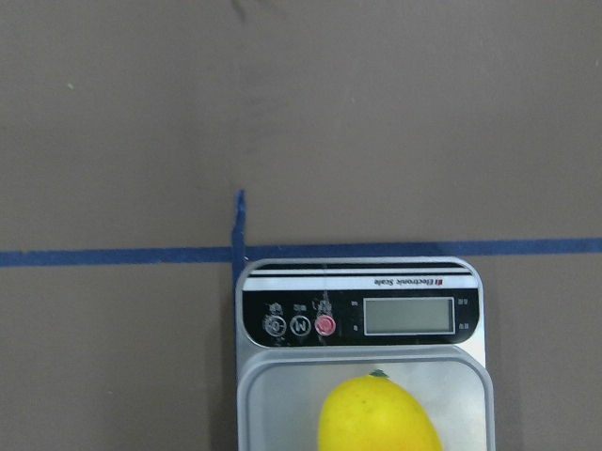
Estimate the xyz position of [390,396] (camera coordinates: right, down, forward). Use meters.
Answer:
(0.046, 0.086, 0.222)

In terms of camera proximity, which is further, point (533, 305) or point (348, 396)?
point (533, 305)

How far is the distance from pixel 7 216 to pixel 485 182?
307 mm

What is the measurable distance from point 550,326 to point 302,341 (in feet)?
0.54

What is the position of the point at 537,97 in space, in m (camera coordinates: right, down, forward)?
(0.157, -0.087, 0.289)

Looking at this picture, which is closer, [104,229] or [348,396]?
[348,396]

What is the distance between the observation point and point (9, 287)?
0.898ft

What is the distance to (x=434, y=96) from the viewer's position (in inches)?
11.28

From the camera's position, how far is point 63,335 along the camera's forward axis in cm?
27.4

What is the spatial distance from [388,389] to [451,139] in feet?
0.54

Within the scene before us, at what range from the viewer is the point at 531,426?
11.09 inches

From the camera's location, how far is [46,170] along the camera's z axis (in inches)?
10.86

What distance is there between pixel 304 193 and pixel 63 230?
0.506ft

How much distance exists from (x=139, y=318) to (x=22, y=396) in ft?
0.29

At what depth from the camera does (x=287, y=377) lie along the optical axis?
0.24 m

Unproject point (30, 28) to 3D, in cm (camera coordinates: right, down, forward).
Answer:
(-17.2, -12.7, 27.6)

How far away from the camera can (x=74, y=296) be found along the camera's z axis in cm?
27.5

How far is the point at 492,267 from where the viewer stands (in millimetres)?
284

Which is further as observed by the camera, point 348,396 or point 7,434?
point 7,434

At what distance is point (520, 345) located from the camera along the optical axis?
0.28m
